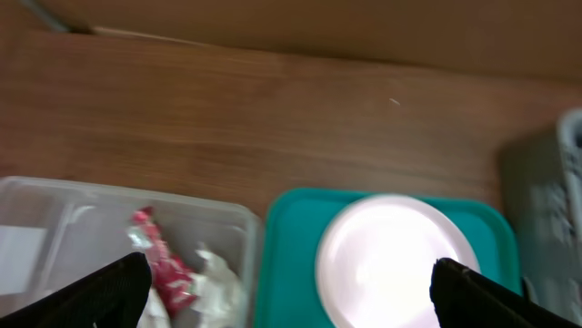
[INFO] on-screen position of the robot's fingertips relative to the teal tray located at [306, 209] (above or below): below
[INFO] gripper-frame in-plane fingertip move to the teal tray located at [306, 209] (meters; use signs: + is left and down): -0.02, 0.16
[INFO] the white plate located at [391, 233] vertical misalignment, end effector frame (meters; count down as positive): 0.17
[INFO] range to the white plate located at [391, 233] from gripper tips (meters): 0.31
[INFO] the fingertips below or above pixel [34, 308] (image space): above
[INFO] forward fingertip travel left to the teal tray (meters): 0.27
